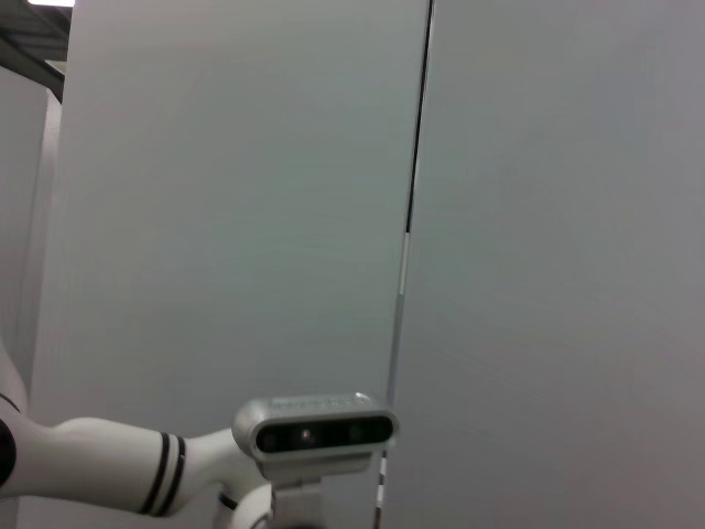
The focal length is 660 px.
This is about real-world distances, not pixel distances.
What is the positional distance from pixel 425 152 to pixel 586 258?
0.20 m

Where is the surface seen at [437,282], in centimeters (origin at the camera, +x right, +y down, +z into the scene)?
(8.2, 1.7, 70.3)

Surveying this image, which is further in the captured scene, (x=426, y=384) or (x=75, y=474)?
(x=426, y=384)

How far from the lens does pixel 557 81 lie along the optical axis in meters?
0.71

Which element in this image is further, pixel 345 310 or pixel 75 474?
pixel 345 310

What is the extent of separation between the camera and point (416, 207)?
27.89 inches

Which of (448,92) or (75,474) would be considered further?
(448,92)

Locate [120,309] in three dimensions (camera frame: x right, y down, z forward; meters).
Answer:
(-0.258, 0.046, 0.724)

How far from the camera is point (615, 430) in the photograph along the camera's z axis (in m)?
0.69

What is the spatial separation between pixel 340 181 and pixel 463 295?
178 mm

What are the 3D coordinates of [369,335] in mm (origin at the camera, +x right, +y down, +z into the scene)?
(10, 73, 704)

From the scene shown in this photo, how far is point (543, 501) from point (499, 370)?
138mm

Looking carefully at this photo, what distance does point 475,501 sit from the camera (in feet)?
2.25

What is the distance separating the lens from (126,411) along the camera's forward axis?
720 mm

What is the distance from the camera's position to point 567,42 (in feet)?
2.32

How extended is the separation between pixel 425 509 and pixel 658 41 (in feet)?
1.78

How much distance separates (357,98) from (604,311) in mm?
342

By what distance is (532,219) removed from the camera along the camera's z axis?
0.70 meters

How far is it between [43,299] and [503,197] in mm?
508

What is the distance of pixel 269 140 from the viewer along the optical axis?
2.361 feet

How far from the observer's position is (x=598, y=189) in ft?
2.29
